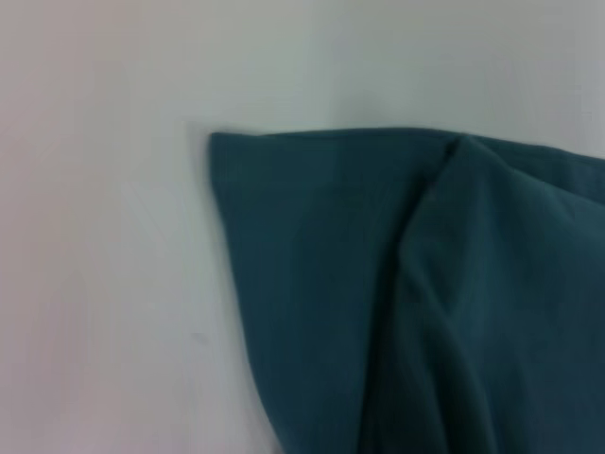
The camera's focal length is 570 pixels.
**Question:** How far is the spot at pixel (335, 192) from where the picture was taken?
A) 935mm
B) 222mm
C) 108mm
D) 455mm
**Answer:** B

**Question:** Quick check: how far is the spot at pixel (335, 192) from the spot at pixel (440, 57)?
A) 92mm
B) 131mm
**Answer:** A

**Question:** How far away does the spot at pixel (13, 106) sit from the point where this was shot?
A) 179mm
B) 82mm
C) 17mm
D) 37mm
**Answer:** A

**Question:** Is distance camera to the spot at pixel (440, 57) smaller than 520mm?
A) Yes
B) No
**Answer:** A

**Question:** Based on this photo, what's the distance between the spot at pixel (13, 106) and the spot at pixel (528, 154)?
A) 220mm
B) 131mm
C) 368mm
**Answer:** A

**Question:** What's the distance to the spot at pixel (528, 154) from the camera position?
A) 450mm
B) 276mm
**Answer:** B

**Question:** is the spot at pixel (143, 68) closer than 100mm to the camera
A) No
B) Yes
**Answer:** A

